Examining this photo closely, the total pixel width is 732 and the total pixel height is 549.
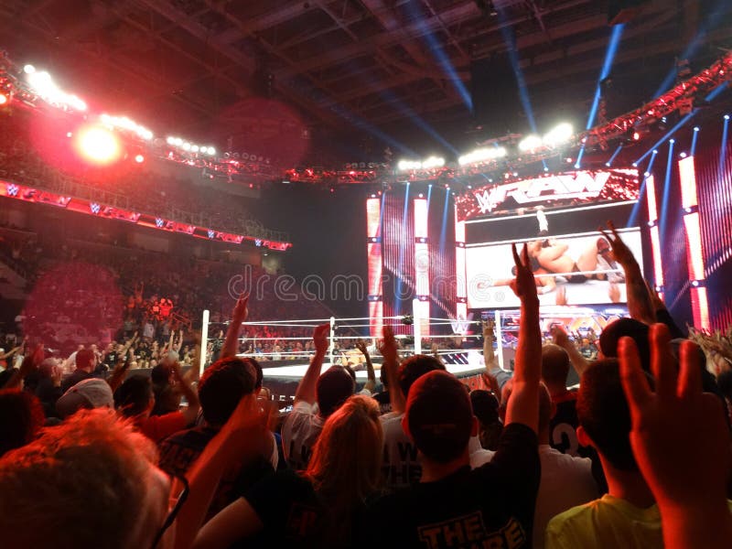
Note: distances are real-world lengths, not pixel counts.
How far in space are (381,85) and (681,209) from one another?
9.44 metres

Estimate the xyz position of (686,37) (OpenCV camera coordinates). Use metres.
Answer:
(8.18, -6.06, 11.23)

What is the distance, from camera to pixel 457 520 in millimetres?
1156

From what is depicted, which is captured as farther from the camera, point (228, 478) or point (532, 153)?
point (532, 153)

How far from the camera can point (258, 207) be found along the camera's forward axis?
2242cm

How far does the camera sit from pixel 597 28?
12.0 meters

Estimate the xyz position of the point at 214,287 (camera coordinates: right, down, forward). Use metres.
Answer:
(-7.08, 0.62, 20.59)

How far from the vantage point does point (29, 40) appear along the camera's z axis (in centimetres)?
1228

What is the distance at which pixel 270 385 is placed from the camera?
745 cm

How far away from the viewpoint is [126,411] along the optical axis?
2605 mm

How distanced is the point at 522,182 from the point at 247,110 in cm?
980

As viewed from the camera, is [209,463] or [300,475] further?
[300,475]

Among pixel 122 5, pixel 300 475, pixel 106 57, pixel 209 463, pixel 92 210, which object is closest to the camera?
pixel 209 463

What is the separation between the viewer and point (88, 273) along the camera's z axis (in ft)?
55.3

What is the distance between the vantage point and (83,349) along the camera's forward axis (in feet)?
15.0

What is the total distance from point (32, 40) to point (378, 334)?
13468 mm

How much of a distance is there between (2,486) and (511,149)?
14.0 metres

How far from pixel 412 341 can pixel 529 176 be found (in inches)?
347

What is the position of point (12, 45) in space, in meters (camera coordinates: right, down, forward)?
(-9.78, -6.34, 12.18)

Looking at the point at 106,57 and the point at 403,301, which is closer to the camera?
the point at 106,57

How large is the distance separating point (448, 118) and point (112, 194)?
13.2m

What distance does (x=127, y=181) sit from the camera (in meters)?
18.6

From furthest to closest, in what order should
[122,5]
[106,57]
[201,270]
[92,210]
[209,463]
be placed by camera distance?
[201,270] > [92,210] > [106,57] > [122,5] > [209,463]
